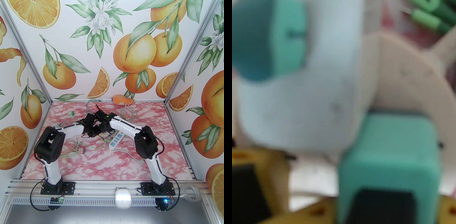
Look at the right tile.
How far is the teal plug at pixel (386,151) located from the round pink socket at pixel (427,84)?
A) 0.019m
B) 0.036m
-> B
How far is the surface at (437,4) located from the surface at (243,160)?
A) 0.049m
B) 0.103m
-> B
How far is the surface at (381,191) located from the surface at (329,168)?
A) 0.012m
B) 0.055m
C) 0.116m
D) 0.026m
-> B
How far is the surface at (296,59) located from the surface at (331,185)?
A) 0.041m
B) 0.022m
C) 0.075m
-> C
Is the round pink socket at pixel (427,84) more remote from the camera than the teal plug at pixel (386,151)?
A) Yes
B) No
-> A
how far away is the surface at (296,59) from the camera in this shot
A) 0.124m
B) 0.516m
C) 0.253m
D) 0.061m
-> D
